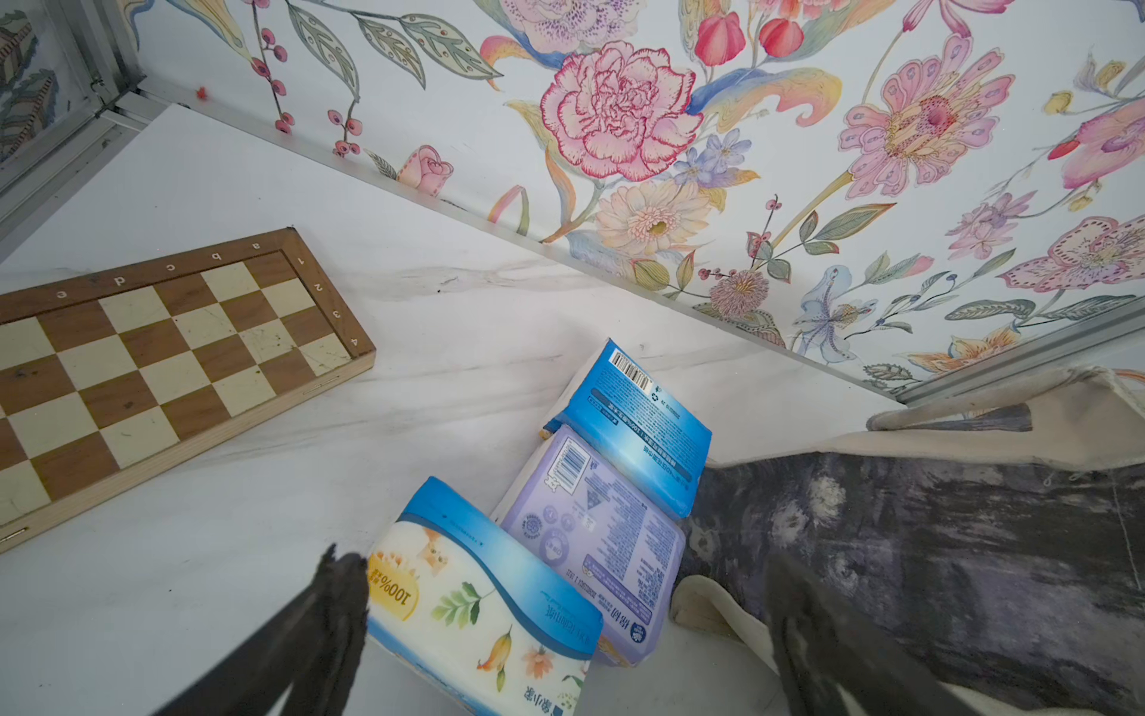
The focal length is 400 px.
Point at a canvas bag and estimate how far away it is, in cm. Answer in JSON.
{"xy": [968, 515], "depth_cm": 24.2}
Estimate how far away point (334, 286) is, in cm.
31.5
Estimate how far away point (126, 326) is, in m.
0.244
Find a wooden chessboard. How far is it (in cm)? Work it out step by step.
Position in the image: (152, 356)
Opposite edges: (99, 272), (191, 456)
Size in the image = sqrt((191 - 99)**2 + (456 - 272)**2) = 206 px
Actual size ~ 12.2 cm
Depth = focal length * actual size / size in the image = 400 * 12.2 / 206 = 23.7 cm
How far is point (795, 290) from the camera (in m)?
0.595
